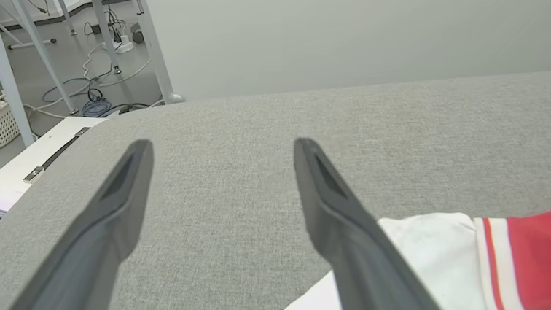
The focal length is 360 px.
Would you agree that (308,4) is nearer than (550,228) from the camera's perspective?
No

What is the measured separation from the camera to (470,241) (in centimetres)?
22.6

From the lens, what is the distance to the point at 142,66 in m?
1.589

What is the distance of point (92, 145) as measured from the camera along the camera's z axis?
409mm

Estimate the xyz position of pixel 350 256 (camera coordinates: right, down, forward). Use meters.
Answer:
(0.014, 0.020, 0.075)

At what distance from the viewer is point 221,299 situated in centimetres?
22.8

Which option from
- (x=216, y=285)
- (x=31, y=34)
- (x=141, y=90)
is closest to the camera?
(x=216, y=285)

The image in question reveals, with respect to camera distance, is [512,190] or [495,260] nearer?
[495,260]

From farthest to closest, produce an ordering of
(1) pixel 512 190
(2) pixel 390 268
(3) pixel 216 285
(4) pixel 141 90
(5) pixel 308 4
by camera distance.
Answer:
(4) pixel 141 90, (5) pixel 308 4, (1) pixel 512 190, (3) pixel 216 285, (2) pixel 390 268

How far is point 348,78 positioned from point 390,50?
0.082m

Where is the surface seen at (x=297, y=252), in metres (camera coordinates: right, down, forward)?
(0.013, 0.064, 0.249)

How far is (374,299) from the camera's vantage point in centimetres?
6.6

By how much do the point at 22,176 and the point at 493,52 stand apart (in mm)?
910

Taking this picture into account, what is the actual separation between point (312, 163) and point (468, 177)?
0.745 feet

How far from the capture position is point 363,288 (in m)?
0.069

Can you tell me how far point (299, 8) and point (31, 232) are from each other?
513mm

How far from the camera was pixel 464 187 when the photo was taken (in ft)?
0.913

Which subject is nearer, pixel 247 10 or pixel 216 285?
pixel 216 285

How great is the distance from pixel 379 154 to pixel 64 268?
283mm

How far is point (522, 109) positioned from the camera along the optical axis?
1.150ft

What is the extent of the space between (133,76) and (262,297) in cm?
148.0

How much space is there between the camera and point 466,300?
209 millimetres

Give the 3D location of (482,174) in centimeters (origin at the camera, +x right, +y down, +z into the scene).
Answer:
(14.7, 1.3, 28.6)
